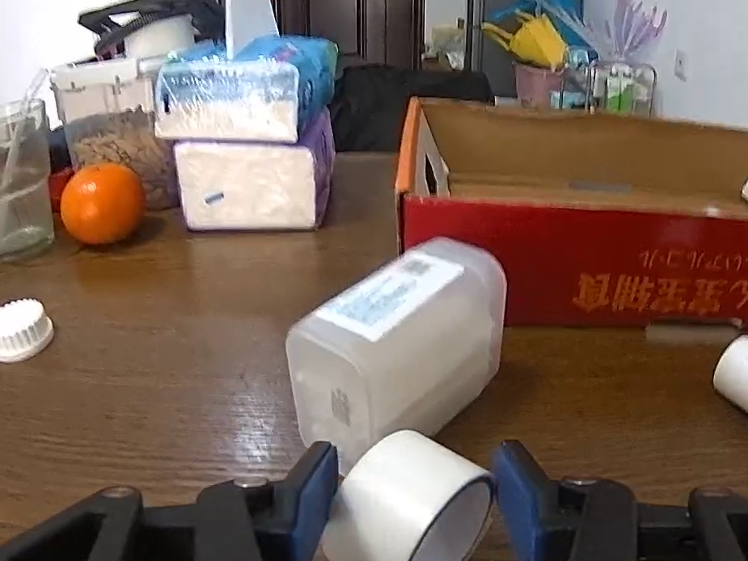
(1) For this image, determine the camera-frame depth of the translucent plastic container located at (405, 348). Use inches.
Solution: 8.0
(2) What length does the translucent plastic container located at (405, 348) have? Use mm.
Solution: 95
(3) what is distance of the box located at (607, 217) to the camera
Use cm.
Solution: 28.0
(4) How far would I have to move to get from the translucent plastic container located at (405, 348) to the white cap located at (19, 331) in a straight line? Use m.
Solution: 0.226
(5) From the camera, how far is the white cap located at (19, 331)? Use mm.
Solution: 278
